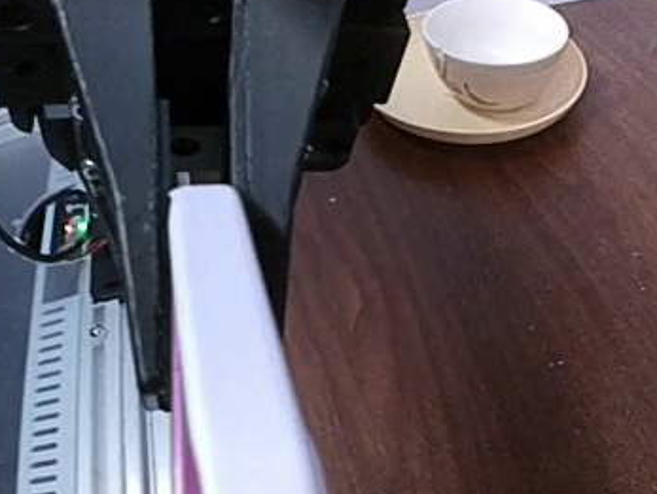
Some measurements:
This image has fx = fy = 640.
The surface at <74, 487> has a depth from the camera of 33 cm.
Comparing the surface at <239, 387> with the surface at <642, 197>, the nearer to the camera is the surface at <239, 387>.
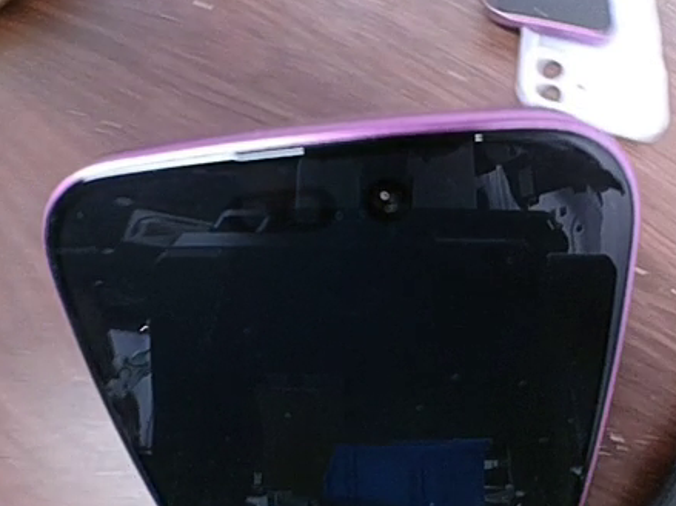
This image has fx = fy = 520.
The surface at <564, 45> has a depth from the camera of 25 cm.
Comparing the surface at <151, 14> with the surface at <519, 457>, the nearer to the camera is the surface at <519, 457>.
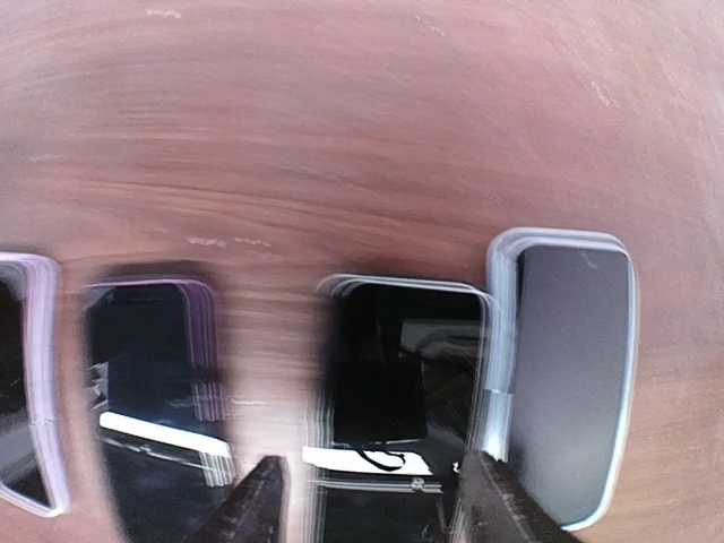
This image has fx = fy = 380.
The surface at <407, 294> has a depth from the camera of 15 cm.
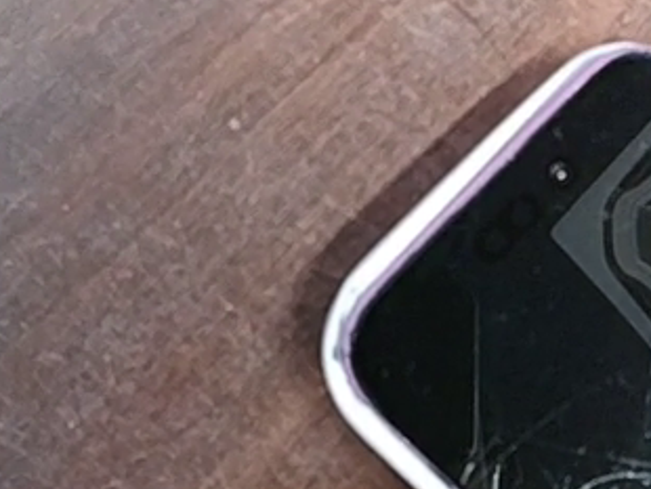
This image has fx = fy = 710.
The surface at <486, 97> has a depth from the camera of 11 cm.
